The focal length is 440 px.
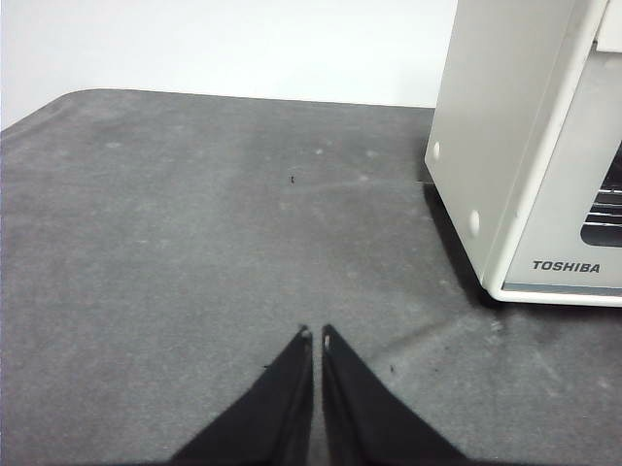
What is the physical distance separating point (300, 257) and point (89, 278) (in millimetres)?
151

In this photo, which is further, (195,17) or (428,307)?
(195,17)

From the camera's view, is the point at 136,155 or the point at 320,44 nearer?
the point at 136,155

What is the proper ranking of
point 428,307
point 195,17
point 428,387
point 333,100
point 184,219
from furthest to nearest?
point 333,100
point 195,17
point 184,219
point 428,307
point 428,387

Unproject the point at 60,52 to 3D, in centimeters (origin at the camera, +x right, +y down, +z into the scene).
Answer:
(-37.7, -26.5, 64.9)

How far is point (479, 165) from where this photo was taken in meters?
0.295

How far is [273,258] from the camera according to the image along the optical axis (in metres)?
0.343

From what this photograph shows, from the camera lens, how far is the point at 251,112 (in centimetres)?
63.1

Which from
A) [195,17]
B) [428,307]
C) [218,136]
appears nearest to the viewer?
[428,307]

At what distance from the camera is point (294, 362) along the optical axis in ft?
0.317

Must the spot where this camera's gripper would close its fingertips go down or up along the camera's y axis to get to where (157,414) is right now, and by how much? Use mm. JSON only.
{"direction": "down", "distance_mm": 63}

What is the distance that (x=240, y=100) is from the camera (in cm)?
67.2

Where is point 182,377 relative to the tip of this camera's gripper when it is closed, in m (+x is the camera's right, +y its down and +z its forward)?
(-0.077, 0.051, 0.124)

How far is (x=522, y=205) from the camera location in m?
0.242

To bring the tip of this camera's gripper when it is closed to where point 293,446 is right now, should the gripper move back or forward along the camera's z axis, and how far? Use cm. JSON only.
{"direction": "back", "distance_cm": 4.1}

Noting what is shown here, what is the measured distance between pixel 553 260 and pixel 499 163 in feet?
0.216

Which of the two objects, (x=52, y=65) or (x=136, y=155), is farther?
(x=52, y=65)

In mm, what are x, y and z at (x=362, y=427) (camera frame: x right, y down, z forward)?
(7, 32, 73)

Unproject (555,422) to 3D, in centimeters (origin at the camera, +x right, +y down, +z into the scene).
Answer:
(12.6, 10.1, 23.5)

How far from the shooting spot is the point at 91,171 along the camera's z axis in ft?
1.472

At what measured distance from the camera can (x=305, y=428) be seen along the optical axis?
10.0cm

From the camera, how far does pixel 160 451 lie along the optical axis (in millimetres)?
211

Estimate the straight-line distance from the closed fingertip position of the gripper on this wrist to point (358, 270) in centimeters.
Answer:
21.5

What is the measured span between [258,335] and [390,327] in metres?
0.085

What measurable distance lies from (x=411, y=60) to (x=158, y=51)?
0.371 m

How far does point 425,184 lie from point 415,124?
7.59 inches

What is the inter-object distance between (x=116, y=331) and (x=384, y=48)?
0.546 meters
